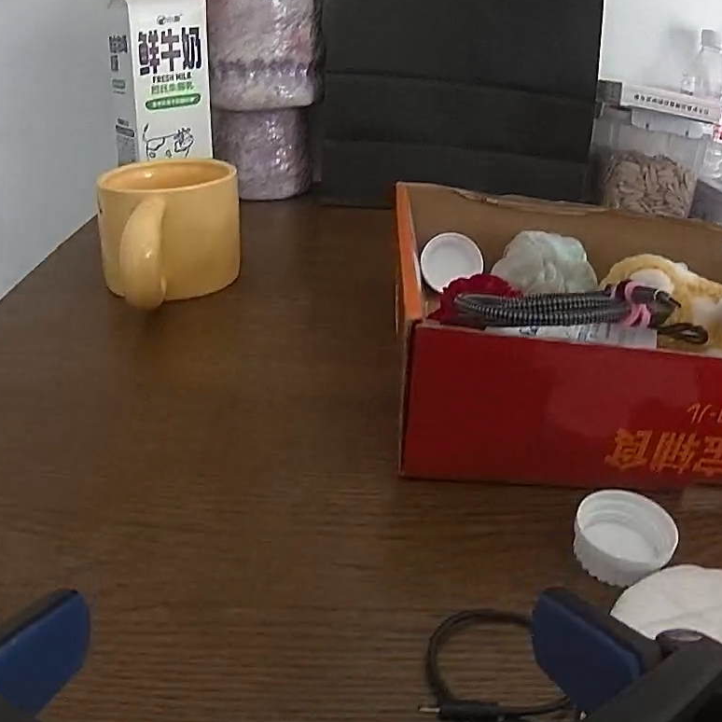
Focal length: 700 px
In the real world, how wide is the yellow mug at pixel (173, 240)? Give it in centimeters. 9.3 centimeters or so.
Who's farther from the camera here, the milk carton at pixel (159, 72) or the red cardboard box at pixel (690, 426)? The milk carton sits farther back.
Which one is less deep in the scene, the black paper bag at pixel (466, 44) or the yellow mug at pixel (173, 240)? The nearer one is the yellow mug.
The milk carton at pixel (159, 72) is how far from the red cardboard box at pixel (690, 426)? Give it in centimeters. Straight line: 49.9 centimeters.
